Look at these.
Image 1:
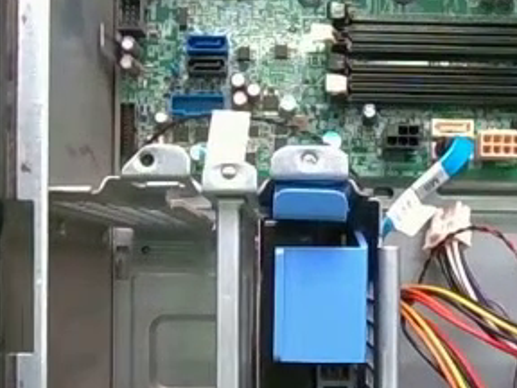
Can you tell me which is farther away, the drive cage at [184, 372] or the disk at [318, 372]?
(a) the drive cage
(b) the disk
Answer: a
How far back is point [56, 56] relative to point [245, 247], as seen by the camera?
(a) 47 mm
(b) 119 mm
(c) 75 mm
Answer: c
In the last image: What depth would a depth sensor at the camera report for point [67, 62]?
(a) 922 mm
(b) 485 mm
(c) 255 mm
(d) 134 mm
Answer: c
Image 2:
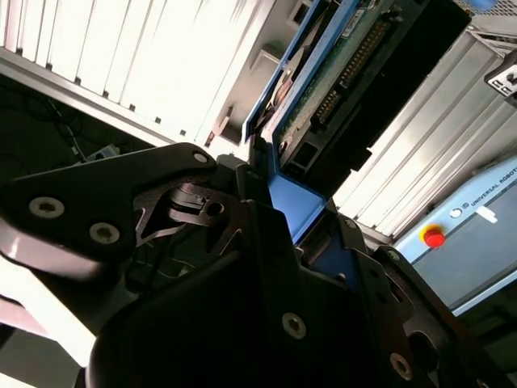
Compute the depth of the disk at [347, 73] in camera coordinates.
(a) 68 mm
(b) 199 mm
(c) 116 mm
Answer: c
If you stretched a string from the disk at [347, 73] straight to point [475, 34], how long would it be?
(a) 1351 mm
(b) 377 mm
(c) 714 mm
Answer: b
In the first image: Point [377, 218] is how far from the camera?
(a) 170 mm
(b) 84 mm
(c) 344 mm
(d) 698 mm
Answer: a
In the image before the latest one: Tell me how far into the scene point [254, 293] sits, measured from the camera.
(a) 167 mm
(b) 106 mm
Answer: a
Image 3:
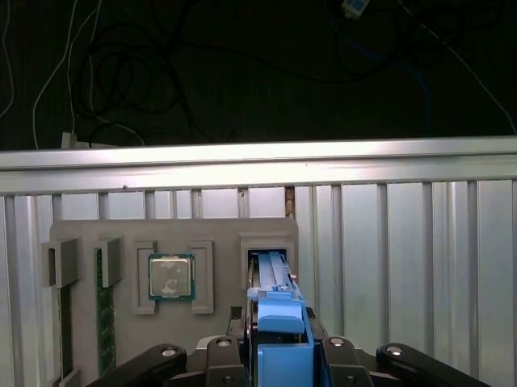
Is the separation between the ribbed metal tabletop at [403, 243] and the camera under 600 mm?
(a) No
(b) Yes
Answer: b
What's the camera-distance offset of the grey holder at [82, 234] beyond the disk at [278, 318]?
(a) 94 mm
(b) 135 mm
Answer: b
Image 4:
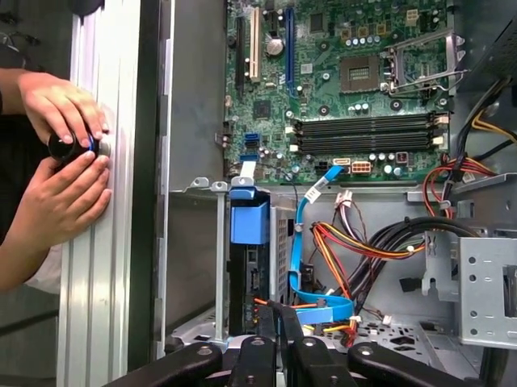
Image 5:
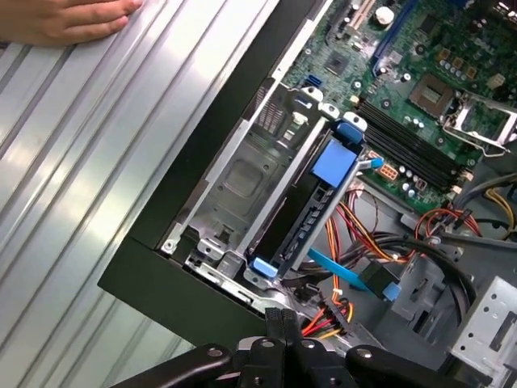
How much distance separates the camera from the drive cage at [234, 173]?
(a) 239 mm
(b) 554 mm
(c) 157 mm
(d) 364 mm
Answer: d
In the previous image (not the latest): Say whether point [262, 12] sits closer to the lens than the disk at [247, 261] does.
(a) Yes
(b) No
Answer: b
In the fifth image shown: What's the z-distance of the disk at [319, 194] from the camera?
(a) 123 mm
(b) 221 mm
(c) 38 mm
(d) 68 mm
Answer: b
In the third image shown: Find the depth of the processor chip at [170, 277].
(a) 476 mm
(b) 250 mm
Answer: b
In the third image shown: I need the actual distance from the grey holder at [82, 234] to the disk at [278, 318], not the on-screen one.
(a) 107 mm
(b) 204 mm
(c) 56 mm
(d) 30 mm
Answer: b
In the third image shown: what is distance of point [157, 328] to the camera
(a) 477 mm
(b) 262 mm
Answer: b
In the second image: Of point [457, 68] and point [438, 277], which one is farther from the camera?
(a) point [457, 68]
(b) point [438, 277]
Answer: b
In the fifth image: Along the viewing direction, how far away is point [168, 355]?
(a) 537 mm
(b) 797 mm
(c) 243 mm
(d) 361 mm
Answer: d
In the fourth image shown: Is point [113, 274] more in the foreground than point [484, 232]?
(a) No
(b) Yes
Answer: a
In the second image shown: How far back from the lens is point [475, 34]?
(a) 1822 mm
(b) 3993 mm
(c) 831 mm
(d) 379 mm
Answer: d
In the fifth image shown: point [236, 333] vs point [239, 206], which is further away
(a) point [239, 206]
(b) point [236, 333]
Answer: a
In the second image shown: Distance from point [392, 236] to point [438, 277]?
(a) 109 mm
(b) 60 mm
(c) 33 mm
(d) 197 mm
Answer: a
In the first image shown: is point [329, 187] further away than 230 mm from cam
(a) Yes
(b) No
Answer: b
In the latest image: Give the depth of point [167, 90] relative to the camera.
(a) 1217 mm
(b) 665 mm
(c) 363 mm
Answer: c
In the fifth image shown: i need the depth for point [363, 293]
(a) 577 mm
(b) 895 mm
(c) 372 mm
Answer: c
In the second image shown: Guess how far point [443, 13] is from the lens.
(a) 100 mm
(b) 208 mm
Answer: a
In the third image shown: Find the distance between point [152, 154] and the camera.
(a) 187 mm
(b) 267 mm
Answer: b
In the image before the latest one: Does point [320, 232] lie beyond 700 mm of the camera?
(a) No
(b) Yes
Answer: a
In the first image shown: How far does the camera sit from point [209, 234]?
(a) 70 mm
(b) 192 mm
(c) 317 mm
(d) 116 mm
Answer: c
